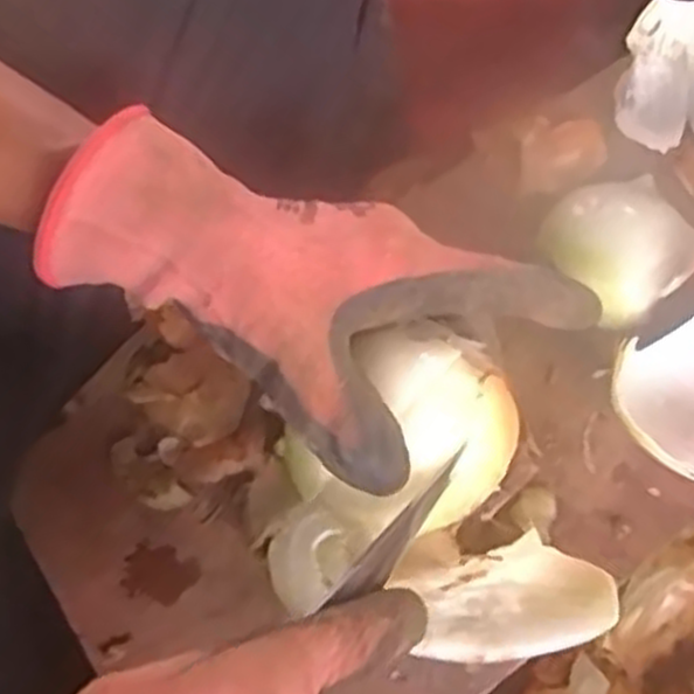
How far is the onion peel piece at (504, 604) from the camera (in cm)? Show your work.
Endpoints: (388, 588), (614, 580)
True size ≈ 8.8 cm
Apparent size = sqrt((614 - 388)^2 + (588 - 580)^2) = 226 px
Focal length ≈ 920 px
Depth = focal length * true size / apparent size = 920 * 8.8 / 226 = 35.8 cm
